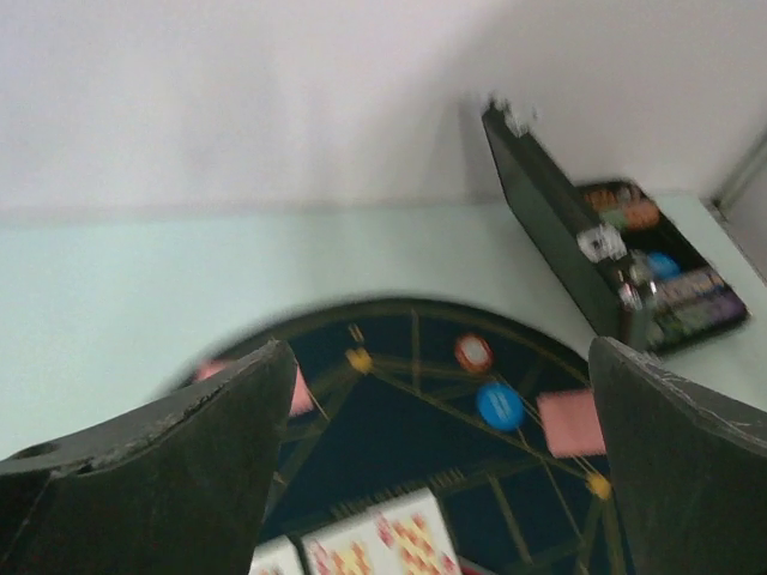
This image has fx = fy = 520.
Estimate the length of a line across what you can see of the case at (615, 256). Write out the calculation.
Physical size ≈ 39.2 cm
Edges: (484, 111), (694, 343)
Apparent size = sqrt((694 - 484)^2 + (343 - 111)^2) = 313 px
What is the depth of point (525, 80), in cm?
63.9
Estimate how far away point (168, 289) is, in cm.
59.0
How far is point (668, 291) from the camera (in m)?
0.690
